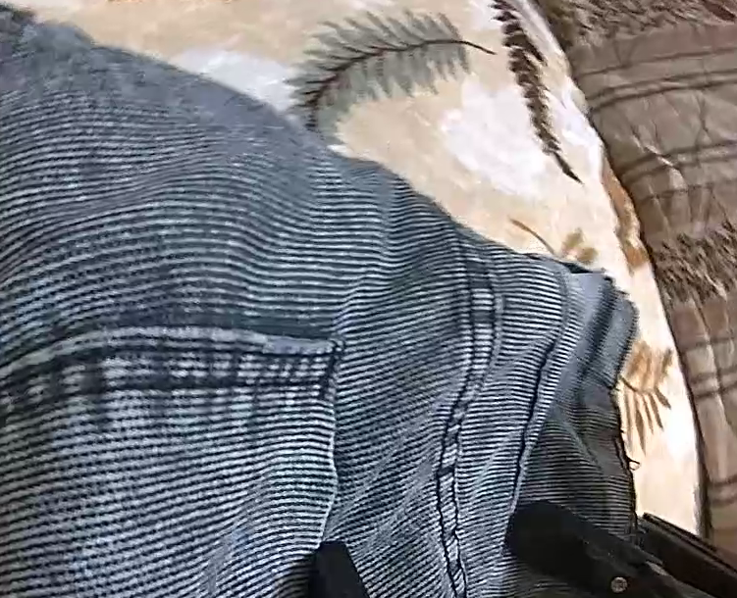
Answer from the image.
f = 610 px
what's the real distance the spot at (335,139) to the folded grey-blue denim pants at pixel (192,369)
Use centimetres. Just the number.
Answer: 21.0
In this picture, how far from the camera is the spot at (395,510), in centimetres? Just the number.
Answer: 12.7
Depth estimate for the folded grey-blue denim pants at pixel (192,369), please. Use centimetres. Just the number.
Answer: 8.9
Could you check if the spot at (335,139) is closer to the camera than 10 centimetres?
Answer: no
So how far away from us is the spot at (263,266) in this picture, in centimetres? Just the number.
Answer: 10.5
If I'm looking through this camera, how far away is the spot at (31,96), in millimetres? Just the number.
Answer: 91
